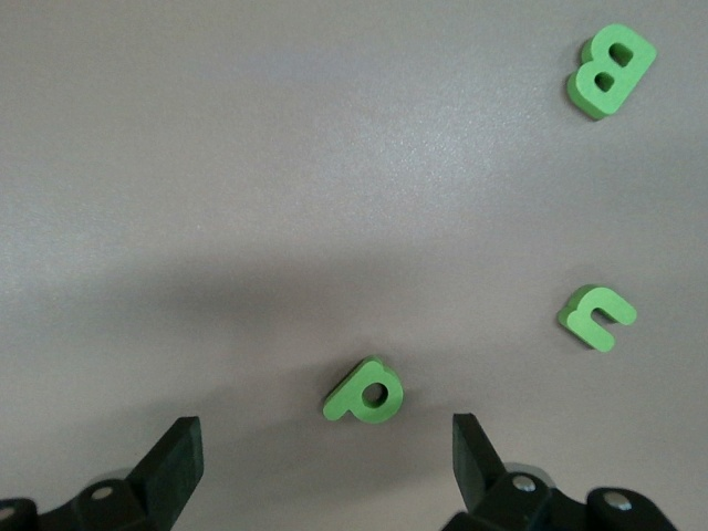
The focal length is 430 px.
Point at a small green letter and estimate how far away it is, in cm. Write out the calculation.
Position in the image: (617, 55)
Opposite edges: (582, 52), (633, 89)
Span in the image = sqrt((633 - 582)^2 + (89 - 52)^2) = 63 px
Real span ≈ 2.5 cm
Depth = focal length * real span / span in the image = 430 * 2.5 / 63 = 17.1 cm
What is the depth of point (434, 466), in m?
0.189
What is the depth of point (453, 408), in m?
0.186
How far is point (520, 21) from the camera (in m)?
0.170
